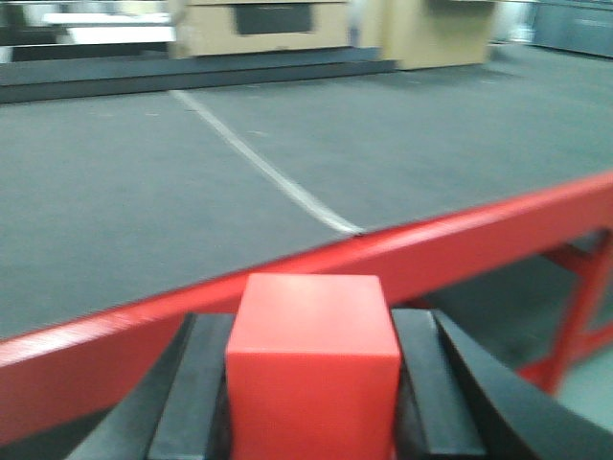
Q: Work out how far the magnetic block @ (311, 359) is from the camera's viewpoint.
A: 89 mm.
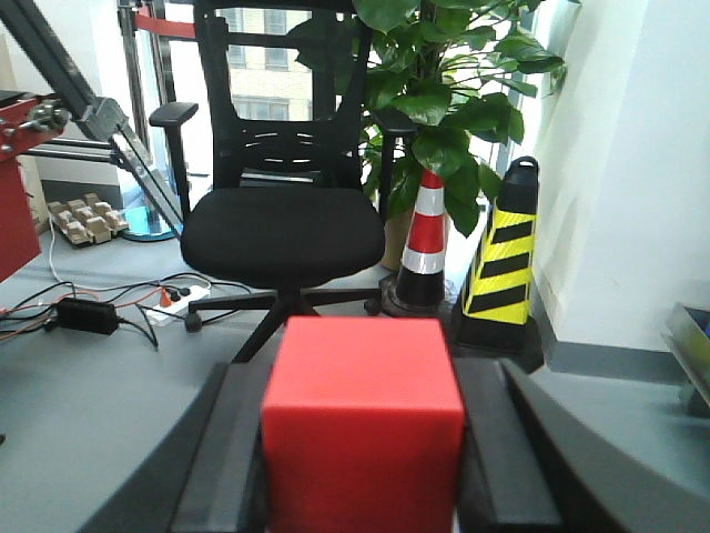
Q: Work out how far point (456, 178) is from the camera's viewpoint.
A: 1731 mm.
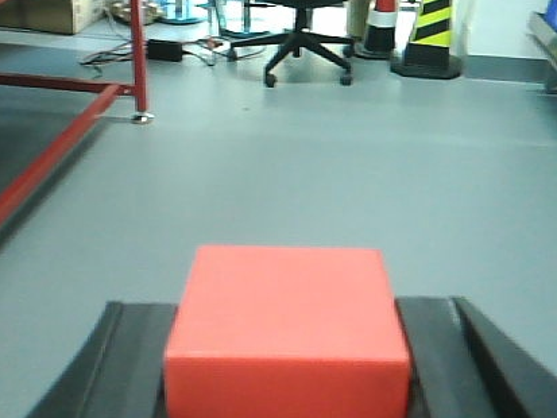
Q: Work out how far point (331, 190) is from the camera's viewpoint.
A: 2157 mm.
